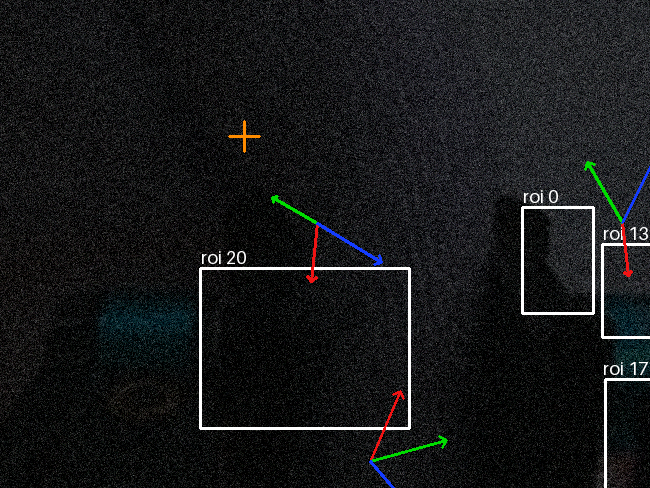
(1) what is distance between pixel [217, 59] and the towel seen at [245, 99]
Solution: Roughly 0.2 inches.
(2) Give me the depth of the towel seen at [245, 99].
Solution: Roughly 3.7 inches.
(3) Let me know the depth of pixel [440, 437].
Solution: Roughly 3.4 inches.
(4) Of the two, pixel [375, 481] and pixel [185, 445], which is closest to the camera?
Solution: Pixel [185, 445].
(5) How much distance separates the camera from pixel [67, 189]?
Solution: Roughly 4.3 inches.
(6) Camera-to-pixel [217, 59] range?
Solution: Roughly 3.7 inches.
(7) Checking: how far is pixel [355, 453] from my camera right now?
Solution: Roughly 3.4 inches.
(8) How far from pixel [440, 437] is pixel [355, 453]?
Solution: Roughly 0.3 inches.
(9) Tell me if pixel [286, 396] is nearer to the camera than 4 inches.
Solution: Yes.
